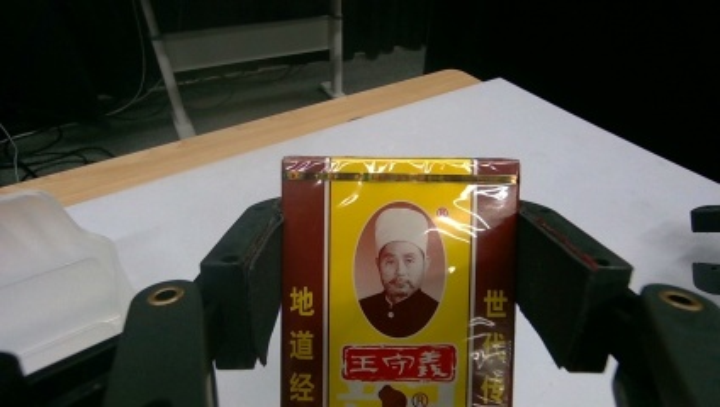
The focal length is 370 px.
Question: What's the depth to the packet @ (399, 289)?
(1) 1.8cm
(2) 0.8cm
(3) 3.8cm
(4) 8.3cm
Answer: (4) 8.3cm

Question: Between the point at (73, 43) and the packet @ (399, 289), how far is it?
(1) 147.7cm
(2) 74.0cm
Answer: (1) 147.7cm

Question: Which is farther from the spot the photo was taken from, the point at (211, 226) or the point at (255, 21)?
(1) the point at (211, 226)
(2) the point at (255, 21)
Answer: (2) the point at (255, 21)

